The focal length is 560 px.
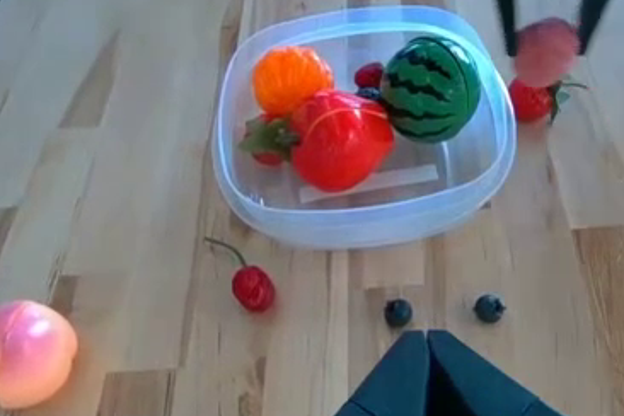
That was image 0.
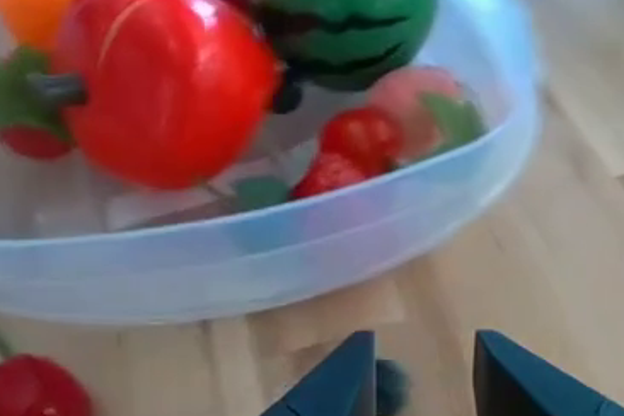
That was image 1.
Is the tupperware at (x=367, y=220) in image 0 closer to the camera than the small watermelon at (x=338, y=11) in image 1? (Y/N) N
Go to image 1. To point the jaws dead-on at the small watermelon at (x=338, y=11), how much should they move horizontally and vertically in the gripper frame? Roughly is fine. Left: 2cm, up: 7cm
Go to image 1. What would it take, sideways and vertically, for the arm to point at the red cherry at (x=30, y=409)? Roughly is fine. Left: 9cm, down: 2cm
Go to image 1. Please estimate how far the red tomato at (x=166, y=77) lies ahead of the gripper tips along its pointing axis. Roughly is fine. Around 5cm
